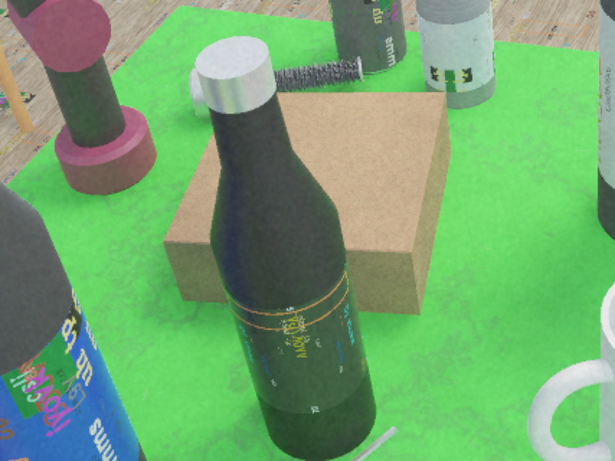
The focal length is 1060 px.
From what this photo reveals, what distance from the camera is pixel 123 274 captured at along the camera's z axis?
684mm

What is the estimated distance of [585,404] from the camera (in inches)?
21.88

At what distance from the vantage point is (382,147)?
2.142ft

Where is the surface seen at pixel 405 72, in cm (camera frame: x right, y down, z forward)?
(7.3, -11.8, 79.7)

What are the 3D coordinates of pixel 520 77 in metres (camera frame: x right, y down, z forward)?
(0.153, -0.110, 0.769)

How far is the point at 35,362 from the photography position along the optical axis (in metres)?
0.434

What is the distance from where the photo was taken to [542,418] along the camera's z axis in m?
0.471

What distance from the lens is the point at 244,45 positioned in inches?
16.85

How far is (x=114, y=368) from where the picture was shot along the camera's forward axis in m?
0.626

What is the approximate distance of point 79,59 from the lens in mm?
676

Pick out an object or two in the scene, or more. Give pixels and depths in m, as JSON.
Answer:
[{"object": "bottle", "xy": [283, 264], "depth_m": 0.462}]
